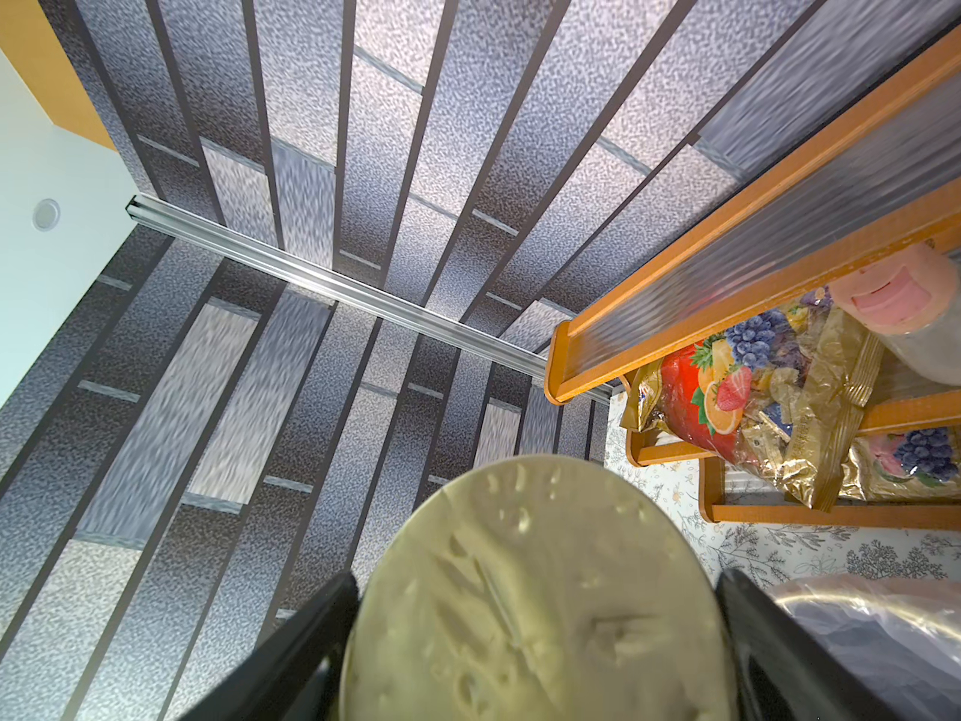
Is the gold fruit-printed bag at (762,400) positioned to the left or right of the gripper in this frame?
Hmm, right.
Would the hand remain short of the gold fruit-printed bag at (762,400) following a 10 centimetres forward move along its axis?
yes
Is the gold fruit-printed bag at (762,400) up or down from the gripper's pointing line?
Go down.
